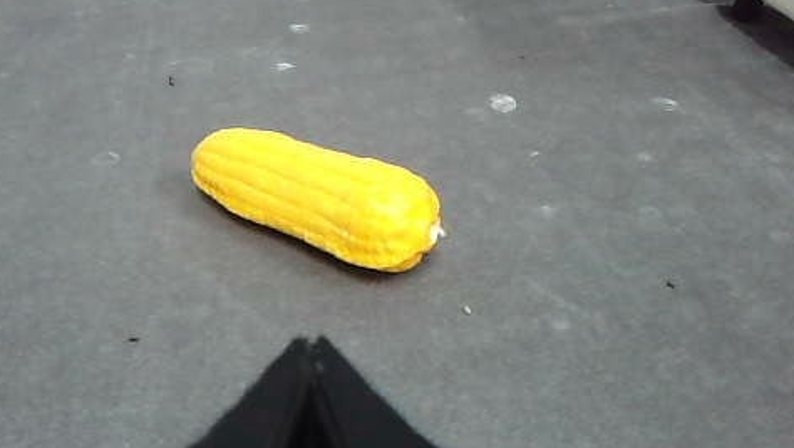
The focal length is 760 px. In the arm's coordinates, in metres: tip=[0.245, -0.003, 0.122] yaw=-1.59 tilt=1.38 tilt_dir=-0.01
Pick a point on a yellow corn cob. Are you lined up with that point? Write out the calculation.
Yellow corn cob: at (369, 212)
Spot straight below the gripper: below the image
Error right in the image ≈ 0.021 m
Error up in the image ≈ 0.167 m
Image right, in the arm's axes = (cos(yaw), sin(yaw)) = (cos(-1.59), sin(-1.59)) = (-0.019, -1.000)
Image up, in the arm's axes = (-sin(yaw), cos(yaw)) = (1.000, -0.019)
Move = error right × image right + error up × image up = 0.021 × (-0.019, -1.000) + 0.167 × (1.000, -0.019) = (0.167, -0.024) m
Goal = tip + move = (0.245, -0.003) + (0.167, -0.024) = (0.412, -0.027) m
Distance to move = √(0.167² + (-0.024)²) = 0.169 m
Lined up (within 0.02 m)? 0.169 ≥ 0.02, so no
